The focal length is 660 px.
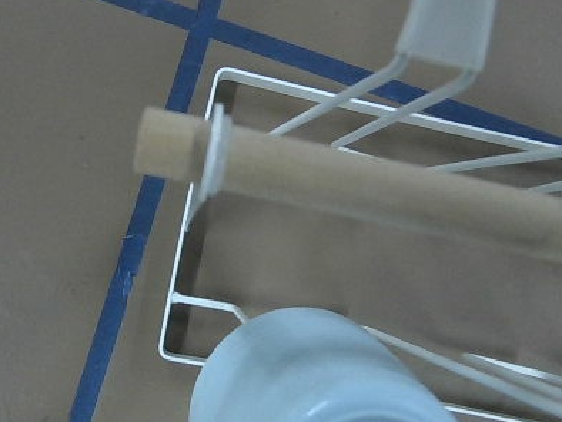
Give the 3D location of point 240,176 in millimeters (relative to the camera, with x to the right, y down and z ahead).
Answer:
(-8, -7, 130)

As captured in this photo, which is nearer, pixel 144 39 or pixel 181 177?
pixel 181 177

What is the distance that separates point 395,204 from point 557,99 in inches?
9.13

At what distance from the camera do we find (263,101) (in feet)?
1.012

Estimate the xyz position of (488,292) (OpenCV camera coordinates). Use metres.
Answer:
(0.098, 0.039, 0.318)

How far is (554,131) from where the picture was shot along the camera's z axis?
330mm

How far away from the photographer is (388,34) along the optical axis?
0.323m

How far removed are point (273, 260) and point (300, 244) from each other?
15 mm

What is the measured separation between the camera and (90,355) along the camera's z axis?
28.8cm

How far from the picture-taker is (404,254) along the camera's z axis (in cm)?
31.3

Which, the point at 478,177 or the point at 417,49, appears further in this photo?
the point at 478,177

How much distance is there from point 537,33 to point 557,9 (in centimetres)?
1.6

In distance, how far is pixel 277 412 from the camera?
0.150 metres

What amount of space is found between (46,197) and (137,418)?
0.352 ft

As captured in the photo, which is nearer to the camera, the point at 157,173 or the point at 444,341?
the point at 157,173

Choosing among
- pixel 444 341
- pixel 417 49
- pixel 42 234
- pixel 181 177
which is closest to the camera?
pixel 181 177

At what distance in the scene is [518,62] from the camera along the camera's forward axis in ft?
1.085

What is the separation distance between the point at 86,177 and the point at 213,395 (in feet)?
0.474

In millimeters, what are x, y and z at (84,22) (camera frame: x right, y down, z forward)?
(-89, -85, 302)

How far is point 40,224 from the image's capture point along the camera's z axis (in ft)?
0.955

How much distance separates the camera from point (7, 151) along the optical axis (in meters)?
0.292

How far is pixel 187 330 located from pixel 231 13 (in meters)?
0.147

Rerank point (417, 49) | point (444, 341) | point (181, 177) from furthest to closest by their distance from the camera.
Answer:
point (444, 341) > point (417, 49) > point (181, 177)
